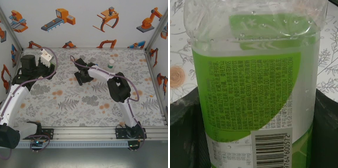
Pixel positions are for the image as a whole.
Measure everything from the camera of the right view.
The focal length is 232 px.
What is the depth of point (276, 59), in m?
0.079
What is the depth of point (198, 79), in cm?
9.2
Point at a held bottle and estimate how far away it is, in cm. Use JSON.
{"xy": [254, 0], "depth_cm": 7.8}
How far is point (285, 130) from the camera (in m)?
0.092
